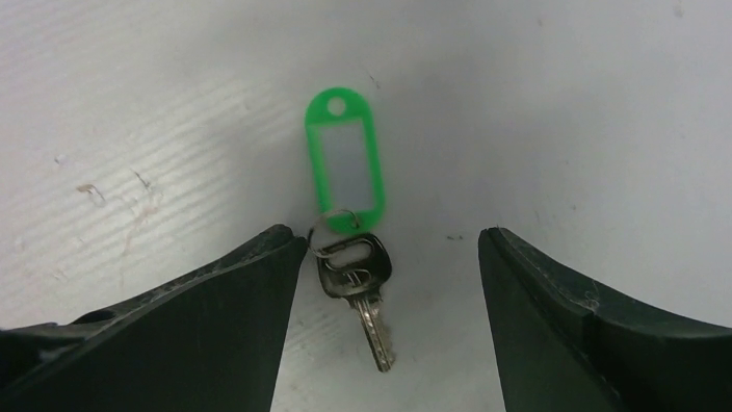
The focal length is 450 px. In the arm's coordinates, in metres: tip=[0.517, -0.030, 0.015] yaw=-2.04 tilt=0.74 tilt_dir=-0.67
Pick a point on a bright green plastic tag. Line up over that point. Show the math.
Bright green plastic tag: pixel (345, 160)
Where the gripper would land: (383, 226)
Gap right in the image ~ -0.013 m
Gap up in the image ~ 0.023 m
Image right, in the arm's axes = (cos(yaw), sin(yaw)) = (cos(-2.04), sin(-2.04)) = (-0.452, -0.892)
Image up, in the arm's axes = (-sin(yaw), cos(yaw)) = (0.892, -0.452)
Move = gap right * image right + gap up * image up = -0.013 * (-0.452, -0.892) + 0.023 * (0.892, -0.452) = (0.026, 0.001) m
Goal = tip + move = (0.517, -0.030) + (0.026, 0.001) = (0.543, -0.029) m
Length of the move = sqrt(0.026**2 + 0.001**2) = 0.026 m
Already lined up (within 0.02 m)? 0.026 >= 0.02, so no
